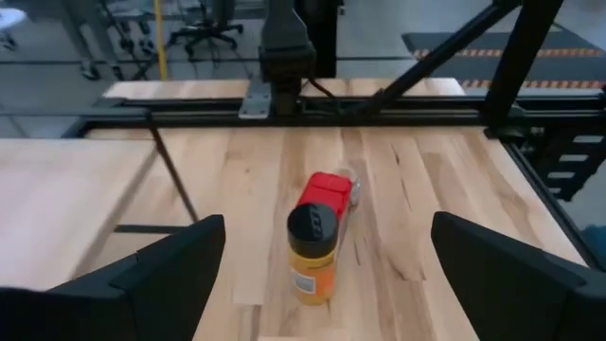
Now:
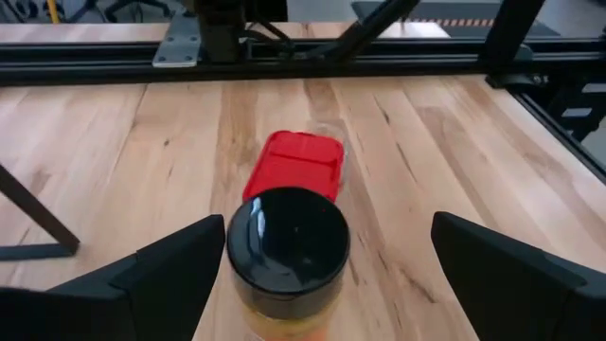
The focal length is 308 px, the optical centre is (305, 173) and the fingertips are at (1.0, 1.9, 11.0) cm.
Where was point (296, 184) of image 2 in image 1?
[323, 203]
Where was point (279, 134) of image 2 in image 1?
[317, 174]
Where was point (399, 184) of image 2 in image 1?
[397, 208]
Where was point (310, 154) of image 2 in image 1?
[333, 187]
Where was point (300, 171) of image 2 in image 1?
[326, 196]
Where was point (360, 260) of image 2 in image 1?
[362, 252]
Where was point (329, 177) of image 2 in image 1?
[341, 200]
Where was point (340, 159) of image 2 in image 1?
[349, 190]
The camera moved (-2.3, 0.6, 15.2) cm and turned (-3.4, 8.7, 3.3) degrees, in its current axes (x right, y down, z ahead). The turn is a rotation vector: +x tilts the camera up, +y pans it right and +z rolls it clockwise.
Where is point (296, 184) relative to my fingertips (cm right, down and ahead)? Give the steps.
Match in image 1: (323, 203)
Lens distortion: small, but there's too little parallax to triangulate reliably
Depth: about 16.3 cm
Right of the camera = (x - centre x) * depth / focal length = (296 - 305) * 16.3 / 308 = -0.5 cm
Down from the camera = (y - centre y) * depth / focal length = (184 - 173) * 16.3 / 308 = 0.6 cm
From the fingertips = (right, down, depth) - fingertips = (-0.5, 0.6, 16.3) - (1.0, 1.9, 11.0) = (-1.5, -1.3, 5.3) cm
Between the fingers? no
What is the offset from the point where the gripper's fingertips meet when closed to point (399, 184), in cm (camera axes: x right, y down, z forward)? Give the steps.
Match in image 1: (397, 208)
Lens distortion: small
With the camera's turn undone = (397, 208) rotated by (3.4, -8.7, -3.3) degrees = (349, 185)
Parallax in x = 349 - 399 = -50 px
Pixels from centre = 349 - 305 = 44 px
Depth = (focal length * move right - pixels from centre * move ahead) / parallax = (308 * (-2.3) - 44 * 15.2) / (-50) = (-708.4 - 668.8) / (-50) = -1377.2 / (-50) = 27.5 cm
Right of the camera = (x - centre x) * depth / focal length = (399 - 305) * 27.5 / 308 = 8.4 cm
Down from the camera = (y - centre y) * depth / focal length = (184 - 173) * 27.5 / 308 = 1.0 cm
From the fingertips = (right, down, depth) - fingertips = (8.4, 1.0, 27.5) - (1.0, 1.9, 11.0) = (7.4, -0.9, 16.5) cm
Between the fingers? no
